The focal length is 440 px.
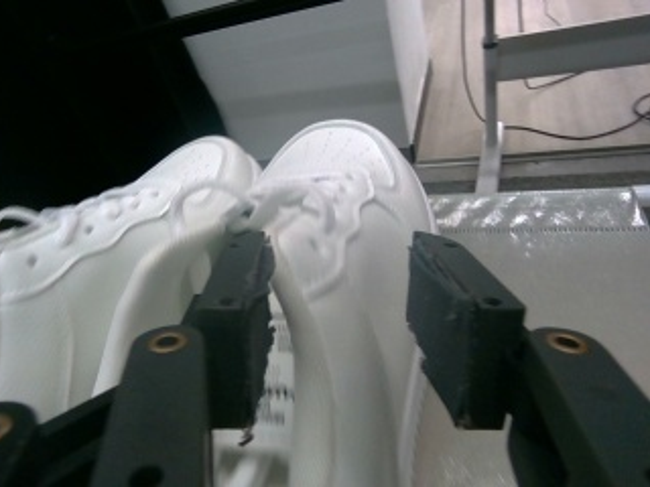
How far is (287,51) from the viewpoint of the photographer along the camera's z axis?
1.529 m

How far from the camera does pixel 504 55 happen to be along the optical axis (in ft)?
4.715

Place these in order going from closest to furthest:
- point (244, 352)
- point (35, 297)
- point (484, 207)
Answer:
point (244, 352)
point (35, 297)
point (484, 207)

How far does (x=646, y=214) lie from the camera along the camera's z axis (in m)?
0.236

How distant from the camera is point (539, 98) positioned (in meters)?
1.823

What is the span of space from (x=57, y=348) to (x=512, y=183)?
158.5 centimetres

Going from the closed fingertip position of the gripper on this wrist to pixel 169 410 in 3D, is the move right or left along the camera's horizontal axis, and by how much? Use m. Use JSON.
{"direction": "left", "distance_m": 0.023}

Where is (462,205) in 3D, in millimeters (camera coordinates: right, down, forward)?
(79, -22, 259)

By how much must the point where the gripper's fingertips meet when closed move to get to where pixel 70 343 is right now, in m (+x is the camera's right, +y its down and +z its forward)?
(-0.097, 0.031, 0.045)

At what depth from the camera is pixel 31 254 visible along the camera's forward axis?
0.533 ft

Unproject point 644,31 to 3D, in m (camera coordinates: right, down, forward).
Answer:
(0.921, -0.613, 1.315)

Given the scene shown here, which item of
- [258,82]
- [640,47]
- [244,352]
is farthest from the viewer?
[258,82]

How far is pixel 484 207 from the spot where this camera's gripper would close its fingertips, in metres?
0.168

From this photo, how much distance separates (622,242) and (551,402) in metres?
0.191

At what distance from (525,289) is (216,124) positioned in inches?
66.23

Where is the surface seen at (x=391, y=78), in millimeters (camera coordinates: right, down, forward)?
(226, -570, 1530)

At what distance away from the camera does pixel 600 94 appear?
1.734 m

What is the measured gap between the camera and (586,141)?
5.196 feet

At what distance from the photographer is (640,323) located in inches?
7.40

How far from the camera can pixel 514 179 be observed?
1.552 m

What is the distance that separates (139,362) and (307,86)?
5.422ft

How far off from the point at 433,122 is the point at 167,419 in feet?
6.484

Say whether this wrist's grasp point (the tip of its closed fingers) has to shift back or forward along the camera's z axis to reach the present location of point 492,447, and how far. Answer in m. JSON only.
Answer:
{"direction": "forward", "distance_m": 0.059}

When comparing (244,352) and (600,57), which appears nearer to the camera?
(244,352)

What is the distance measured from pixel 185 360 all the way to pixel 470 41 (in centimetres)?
263.6

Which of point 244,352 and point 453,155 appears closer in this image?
point 244,352

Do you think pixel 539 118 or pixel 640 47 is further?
pixel 539 118
